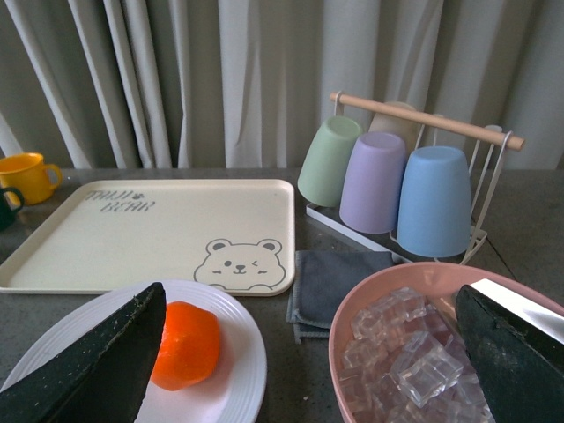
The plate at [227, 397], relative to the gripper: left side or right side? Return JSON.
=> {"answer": "left"}
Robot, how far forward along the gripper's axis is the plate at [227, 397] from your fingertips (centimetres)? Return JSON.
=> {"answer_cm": 10.2}
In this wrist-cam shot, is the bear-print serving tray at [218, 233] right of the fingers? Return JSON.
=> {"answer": false}
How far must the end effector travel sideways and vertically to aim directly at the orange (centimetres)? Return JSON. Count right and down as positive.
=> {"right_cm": -8.3, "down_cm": 16.6}
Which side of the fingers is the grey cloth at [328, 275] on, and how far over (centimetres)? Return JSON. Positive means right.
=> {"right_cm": 4.7}
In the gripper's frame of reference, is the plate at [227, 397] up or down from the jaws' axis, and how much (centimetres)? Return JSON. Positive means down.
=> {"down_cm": 21.0}
